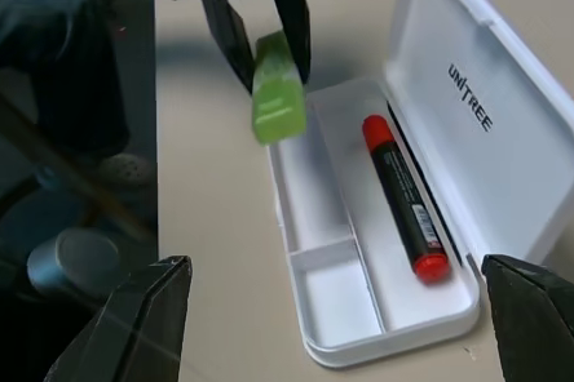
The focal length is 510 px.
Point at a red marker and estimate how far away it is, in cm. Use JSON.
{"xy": [403, 200], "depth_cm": 27.2}
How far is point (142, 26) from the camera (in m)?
1.841
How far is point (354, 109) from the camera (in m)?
0.369
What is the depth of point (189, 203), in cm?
34.9
